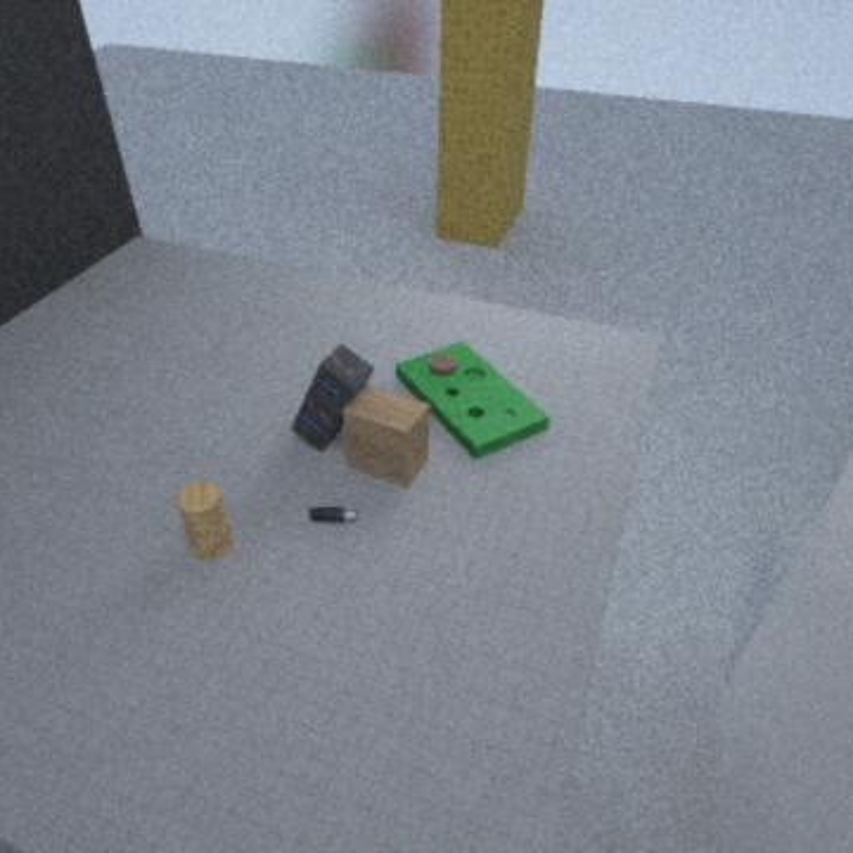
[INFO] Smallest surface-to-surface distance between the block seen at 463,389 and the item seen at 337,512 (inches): 6.2
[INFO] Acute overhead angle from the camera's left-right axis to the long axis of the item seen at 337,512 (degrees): 3
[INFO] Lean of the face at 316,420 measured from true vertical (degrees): 0
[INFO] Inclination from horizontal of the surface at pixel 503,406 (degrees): 1
